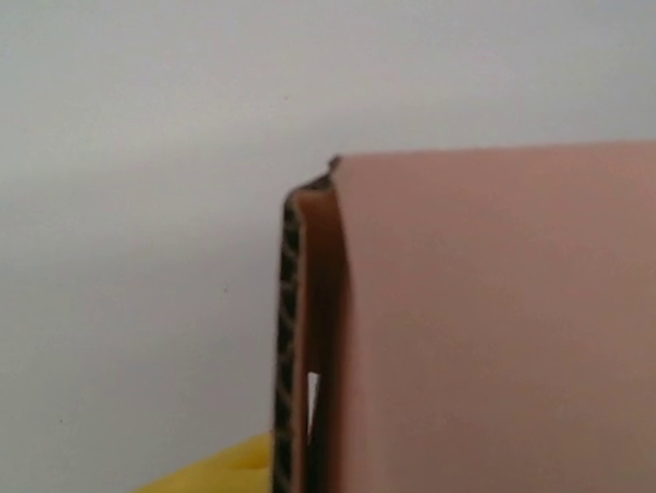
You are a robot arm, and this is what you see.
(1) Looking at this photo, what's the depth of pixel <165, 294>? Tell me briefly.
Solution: That's 225 millimetres.
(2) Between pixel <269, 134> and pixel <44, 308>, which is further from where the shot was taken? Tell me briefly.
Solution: Pixel <269, 134>, by depth.
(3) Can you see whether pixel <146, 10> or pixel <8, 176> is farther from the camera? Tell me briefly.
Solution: I think pixel <146, 10>.
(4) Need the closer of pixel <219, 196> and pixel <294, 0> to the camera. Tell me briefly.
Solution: Going with pixel <219, 196>.
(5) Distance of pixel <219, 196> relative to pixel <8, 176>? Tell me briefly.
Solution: They're about 90 millimetres apart.
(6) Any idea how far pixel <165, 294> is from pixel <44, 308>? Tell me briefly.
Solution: 44 millimetres
